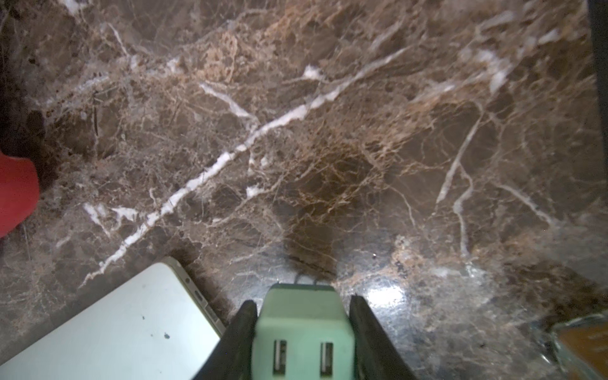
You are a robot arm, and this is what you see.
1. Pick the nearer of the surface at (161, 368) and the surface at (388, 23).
The surface at (388, 23).
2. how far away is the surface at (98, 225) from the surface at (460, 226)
24.1 centimetres.
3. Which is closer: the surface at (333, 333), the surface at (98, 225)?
The surface at (333, 333).
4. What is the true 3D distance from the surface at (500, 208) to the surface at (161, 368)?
24.5 centimetres.
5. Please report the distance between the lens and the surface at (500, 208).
11.3 centimetres.
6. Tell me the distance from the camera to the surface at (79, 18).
12.7 centimetres.
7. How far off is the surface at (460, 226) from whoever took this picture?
11.8 centimetres.
